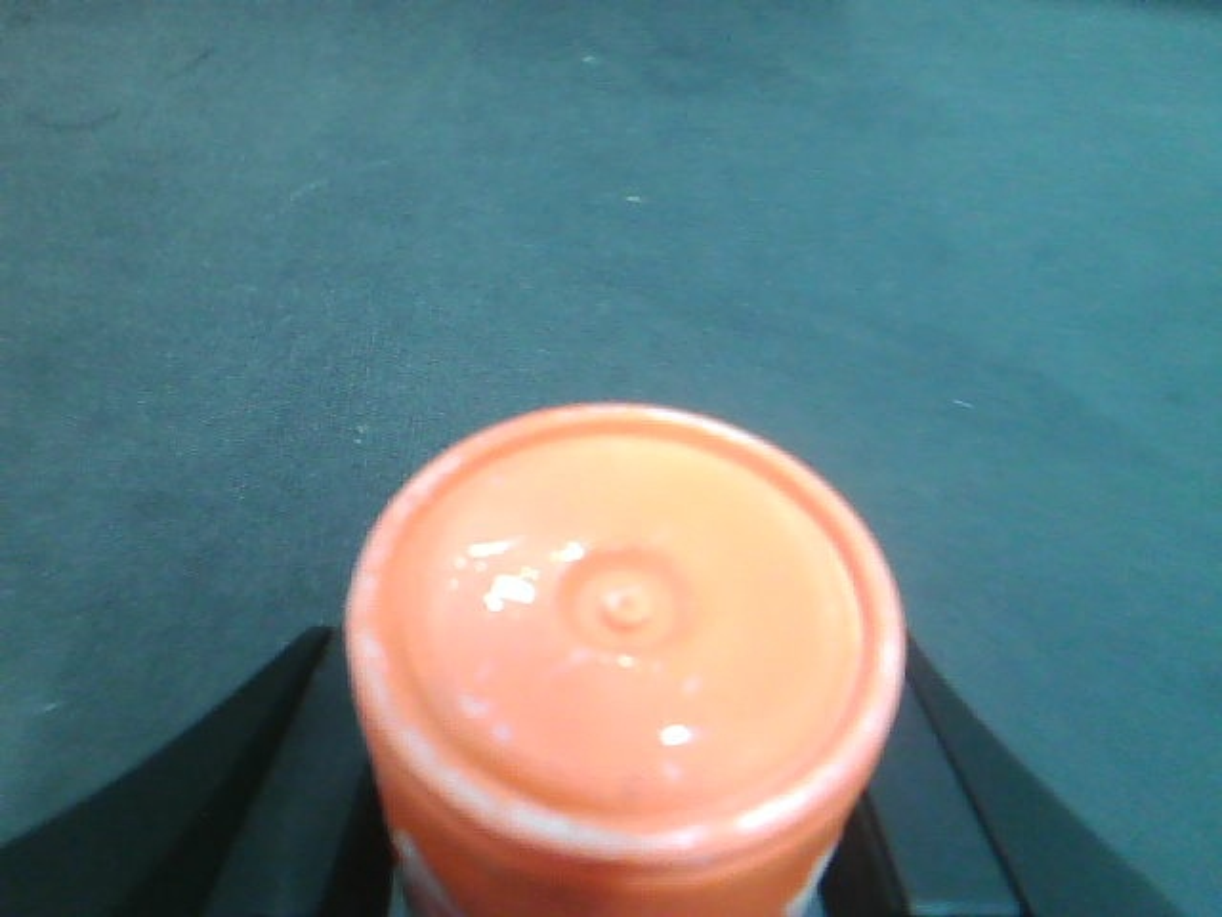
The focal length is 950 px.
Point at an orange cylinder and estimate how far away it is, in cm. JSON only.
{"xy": [625, 625], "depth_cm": 7.9}
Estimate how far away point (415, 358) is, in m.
0.371
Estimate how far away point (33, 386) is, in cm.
34.6
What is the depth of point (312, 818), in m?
0.079
